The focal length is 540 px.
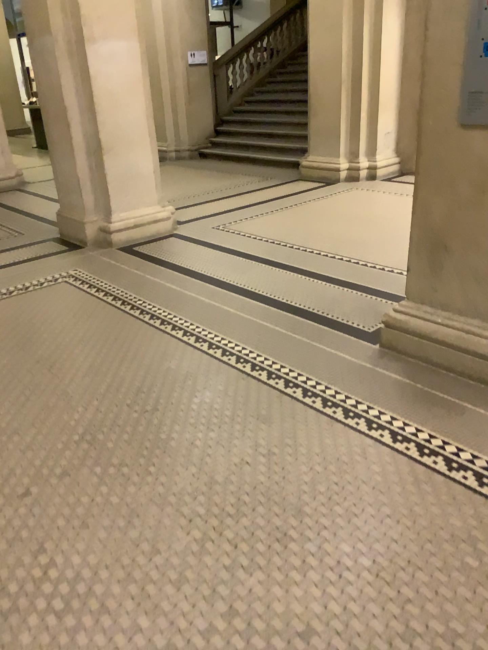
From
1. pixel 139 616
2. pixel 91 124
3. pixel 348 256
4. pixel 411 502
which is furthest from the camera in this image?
pixel 91 124

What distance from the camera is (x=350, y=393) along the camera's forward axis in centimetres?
262

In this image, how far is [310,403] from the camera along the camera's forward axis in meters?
2.57

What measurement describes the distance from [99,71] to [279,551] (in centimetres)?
443

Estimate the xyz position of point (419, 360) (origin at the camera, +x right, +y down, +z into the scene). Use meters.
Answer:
(0.94, 0.23, 2.88)

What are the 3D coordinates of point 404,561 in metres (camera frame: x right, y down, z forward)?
(0.51, 0.77, 1.72)

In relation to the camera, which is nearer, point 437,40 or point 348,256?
point 437,40

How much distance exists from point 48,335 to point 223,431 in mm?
1578

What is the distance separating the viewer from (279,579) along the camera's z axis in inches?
66.4

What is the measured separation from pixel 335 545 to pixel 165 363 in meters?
1.50

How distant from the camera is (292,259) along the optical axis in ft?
14.8

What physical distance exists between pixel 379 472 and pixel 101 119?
4.12m

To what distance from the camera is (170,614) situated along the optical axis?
5.23 feet

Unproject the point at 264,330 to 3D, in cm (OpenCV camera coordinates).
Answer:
(13, 7, 331)

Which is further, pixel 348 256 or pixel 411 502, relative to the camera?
pixel 348 256

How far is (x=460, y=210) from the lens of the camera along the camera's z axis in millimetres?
2512

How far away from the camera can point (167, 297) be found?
3898 millimetres

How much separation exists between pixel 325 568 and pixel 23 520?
43.1 inches

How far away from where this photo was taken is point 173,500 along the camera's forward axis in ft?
6.66

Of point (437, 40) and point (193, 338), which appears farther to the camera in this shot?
point (193, 338)

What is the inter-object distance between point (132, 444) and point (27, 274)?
270 cm

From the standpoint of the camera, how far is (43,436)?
2.44m

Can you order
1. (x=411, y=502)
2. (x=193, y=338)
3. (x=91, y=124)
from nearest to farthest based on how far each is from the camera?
(x=411, y=502), (x=193, y=338), (x=91, y=124)
